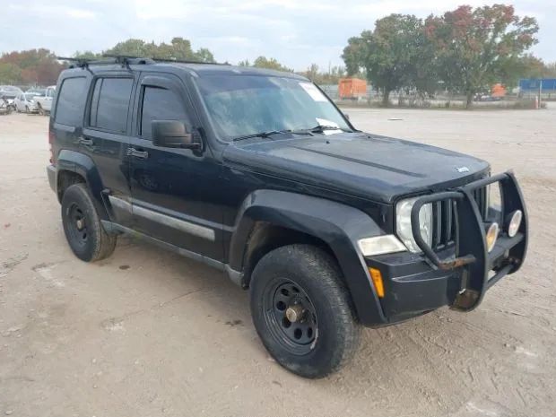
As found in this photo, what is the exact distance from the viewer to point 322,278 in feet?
9.85

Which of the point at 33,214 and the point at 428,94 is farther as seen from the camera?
the point at 428,94

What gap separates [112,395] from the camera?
3103 mm

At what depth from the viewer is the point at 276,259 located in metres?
3.23

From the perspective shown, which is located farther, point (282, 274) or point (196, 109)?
point (196, 109)

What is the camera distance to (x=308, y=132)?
419cm

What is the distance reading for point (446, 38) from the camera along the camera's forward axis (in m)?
43.0

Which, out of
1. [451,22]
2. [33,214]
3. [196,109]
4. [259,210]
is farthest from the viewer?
[451,22]

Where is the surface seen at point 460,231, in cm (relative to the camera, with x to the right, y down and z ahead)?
(105, 13, 297)

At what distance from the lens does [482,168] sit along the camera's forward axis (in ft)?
11.7

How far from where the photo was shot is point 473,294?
2.98m

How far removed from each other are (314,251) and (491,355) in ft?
4.82

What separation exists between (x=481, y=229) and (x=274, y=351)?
152 centimetres

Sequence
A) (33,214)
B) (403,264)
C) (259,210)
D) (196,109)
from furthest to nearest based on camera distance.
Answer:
(33,214), (196,109), (259,210), (403,264)

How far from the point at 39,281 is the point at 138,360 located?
193 centimetres

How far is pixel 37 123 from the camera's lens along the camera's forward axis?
24.4 m

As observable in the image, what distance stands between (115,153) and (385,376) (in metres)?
2.93

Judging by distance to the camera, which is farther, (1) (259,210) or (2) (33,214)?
(2) (33,214)

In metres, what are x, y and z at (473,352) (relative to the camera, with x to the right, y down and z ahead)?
(1.33, 0.99, 3.53)

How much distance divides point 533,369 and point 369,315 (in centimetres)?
128

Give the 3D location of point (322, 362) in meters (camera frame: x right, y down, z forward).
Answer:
(0.27, 0.93, 3.12)

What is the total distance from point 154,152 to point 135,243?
81.7 inches

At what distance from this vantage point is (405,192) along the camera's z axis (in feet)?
9.38
